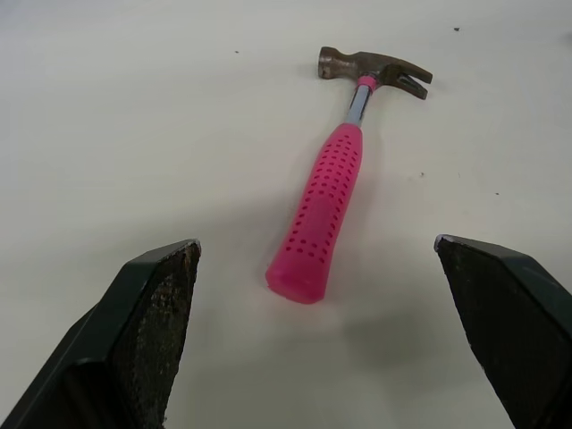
Q1. Pixel column 386, row 357 is how far from the camera? Report lengths in centimeters.
A1. Around 11 cm

Q2. I'd like the distance from the camera to pixel column 289, row 240. Report lengths in centimeters.
A2. Around 14 cm

Q3. Is it the case that the pink-handled hammer at pixel column 333, row 184 is closer to the camera than pixel column 495, row 362?
A3. Nope

Q4. How far away does pixel column 502, row 272 sit from the point where this was shot? Report lengths in centimeters.
A4. Around 7 cm

Q5. Looking at this photo, what's the depth of pixel column 388, row 173? Report lengths in centimeters.
A5. Around 16 cm

Q6. From the camera's point of view, is pixel column 276, row 198 more than 30 cm away?
A6. Nope

Q7. What is the distance between the camera and pixel column 510, row 342? Report lengths in centimeters.
A7. Around 7 cm

